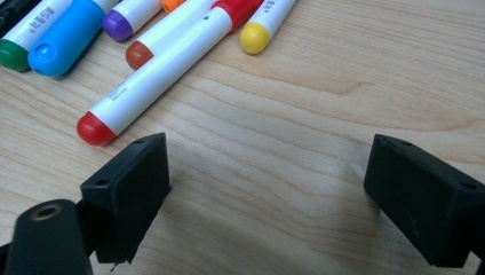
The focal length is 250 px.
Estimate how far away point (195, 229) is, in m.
0.10
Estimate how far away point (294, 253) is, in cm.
9.1
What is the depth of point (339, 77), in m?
0.13
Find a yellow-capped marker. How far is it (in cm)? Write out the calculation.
Position in the image: (261, 26)
Endpoints: (253, 14), (276, 30)
Span in pixels = √((276 - 253)² + (30 - 14)²) = 28 px
Physical span ≈ 1.4 cm
Depth = focal length · physical span / span in pixels = 250 · 1.4 / 28 = 12.5 cm
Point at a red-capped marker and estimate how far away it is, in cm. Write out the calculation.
Position in the image: (114, 111)
Endpoints: (159, 55), (179, 77)
Span in pixels = √((179 - 159)² + (77 - 55)²) = 30 px
Physical span ≈ 1.3 cm
Depth = focal length · physical span / span in pixels = 250 · 1.3 / 30 = 10.8 cm
